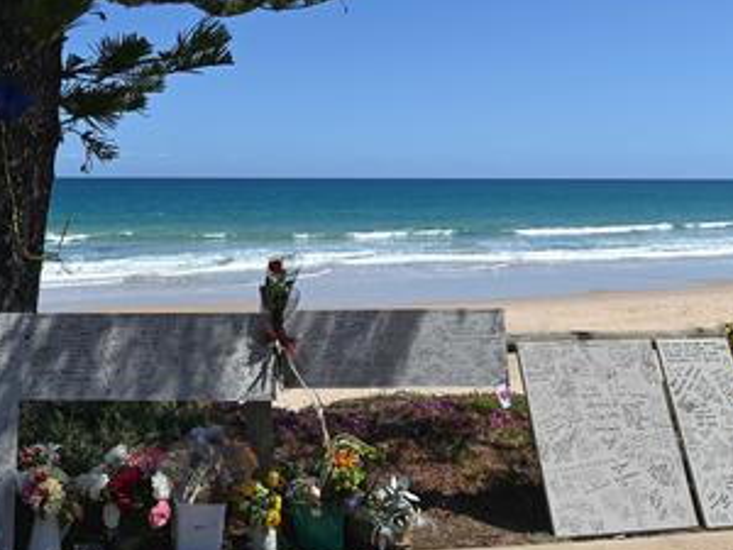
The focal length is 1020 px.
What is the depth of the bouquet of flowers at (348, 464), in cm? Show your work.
Edges: (346, 434), (346, 503)
True span ≈ 28.3 cm
Span in the image = 503 - 434 = 69 px
Distance = focal length · true span / span in the image = 1020 · 28.3 / 69 = 418.3 cm
